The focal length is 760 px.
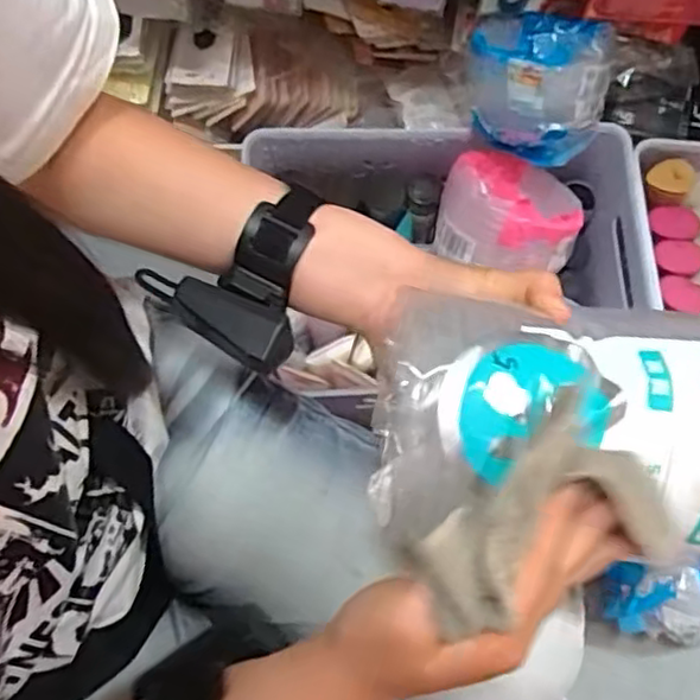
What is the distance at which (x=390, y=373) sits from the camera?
0.424 m

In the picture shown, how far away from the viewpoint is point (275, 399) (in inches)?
21.56

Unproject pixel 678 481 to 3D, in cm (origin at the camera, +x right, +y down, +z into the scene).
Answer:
(14.4, 5.8, 32.9)

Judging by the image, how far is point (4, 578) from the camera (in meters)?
0.320

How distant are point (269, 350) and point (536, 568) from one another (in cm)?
18.6

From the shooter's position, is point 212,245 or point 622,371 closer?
point 622,371

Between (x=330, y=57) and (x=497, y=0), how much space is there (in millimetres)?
192

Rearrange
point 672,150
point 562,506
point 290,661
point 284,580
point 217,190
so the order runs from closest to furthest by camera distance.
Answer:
1. point 562,506
2. point 290,661
3. point 217,190
4. point 284,580
5. point 672,150

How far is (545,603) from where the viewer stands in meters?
0.310

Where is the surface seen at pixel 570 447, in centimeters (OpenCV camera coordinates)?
(8.9, 3.9, 30.3)

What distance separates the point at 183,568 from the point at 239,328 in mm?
188

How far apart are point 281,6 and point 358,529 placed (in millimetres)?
491

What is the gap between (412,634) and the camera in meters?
0.306

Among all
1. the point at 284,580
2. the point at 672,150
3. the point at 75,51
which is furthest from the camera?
the point at 672,150

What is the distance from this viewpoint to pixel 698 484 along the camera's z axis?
329 mm

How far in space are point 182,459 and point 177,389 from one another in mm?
50

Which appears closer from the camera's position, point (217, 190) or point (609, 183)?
point (217, 190)

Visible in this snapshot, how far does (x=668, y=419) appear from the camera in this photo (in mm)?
327

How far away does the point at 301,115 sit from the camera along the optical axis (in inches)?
33.46

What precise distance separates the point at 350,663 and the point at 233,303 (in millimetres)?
202

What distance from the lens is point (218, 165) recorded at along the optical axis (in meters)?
0.430

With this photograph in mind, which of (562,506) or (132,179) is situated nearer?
(562,506)

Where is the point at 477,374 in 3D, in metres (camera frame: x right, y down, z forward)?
(0.056, 0.010, 0.328)
